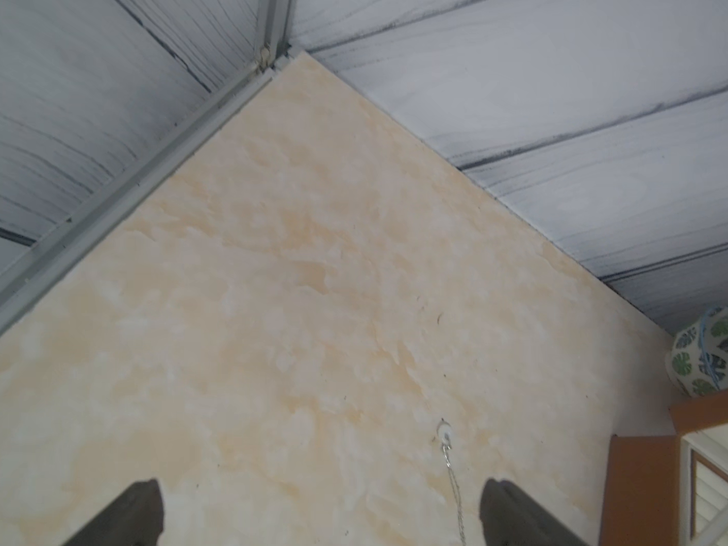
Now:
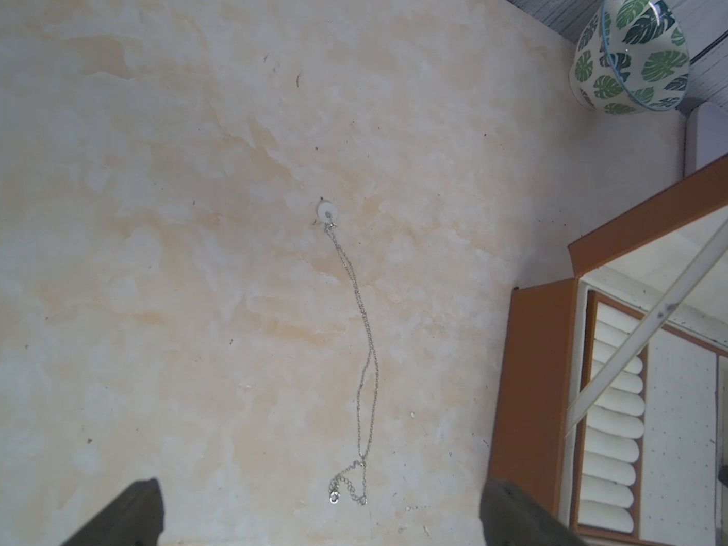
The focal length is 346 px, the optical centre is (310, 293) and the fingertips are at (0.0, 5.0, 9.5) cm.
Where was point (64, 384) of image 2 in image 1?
[212, 531]
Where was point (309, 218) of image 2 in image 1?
[429, 434]
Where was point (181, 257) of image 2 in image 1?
[326, 441]
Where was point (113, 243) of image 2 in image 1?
[281, 415]
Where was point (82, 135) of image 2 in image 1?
[282, 328]
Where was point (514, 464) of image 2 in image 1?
out of view
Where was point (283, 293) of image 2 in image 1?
[397, 499]
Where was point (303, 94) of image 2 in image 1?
[441, 330]
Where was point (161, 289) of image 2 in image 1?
[304, 465]
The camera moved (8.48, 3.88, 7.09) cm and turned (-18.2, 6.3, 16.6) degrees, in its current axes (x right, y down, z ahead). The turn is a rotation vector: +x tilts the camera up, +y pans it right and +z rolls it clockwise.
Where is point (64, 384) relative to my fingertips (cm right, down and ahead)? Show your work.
Same point in image 1: (212, 531)
Lens distortion: small
With the camera's turn undone = (212, 531) rotated by (18.2, -6.3, -16.6) degrees = (238, 419)
Shift in x = 238 - 64 = 174 px
Pixels from centre = 238 - 310 = -72 px
Depth = (focal length * move right - pixels from centre * move ahead) / shift = (346 * 8.48 - (-72) * 7.09) / 174 = (2934.08 - (-510.48)) / 174 = 3444.56 / 174 = 19.8 cm
Right of the camera: about -14.2 cm
Down from the camera: about 4.9 cm
From the fingertips = (right, down, depth) - fingertips = (-14.2, 4.9, 19.8) - (0.0, 5.0, 9.5) = (-14.2, -0.1, 10.3) cm
If I closed now, would that point be between the fingertips? no
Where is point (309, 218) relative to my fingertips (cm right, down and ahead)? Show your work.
Same point in image 1: (429, 434)
Lens distortion: small
With the camera's turn undone = (429, 434) rotated by (18.2, -6.3, -16.6) degrees = (399, 286)
Shift in x = 399 - 309 = 90 px
Pixels from centre = 399 - 310 = 89 px
Depth = (focal length * move right - pixels from centre * move ahead) / shift = (346 * 8.48 - 89 * 7.09) / 90 = (2934.08 - 631.01) / 90 = 2303.07 / 90 = 25.6 cm
Right of the camera: about -0.1 cm
Down from the camera: about -5.2 cm
From the fingertips = (right, down, depth) - fingertips = (-0.1, -5.2, 25.6) - (0.0, 5.0, 9.5) = (-0.1, -10.2, 16.1) cm
If I closed now, would that point be between the fingertips? no
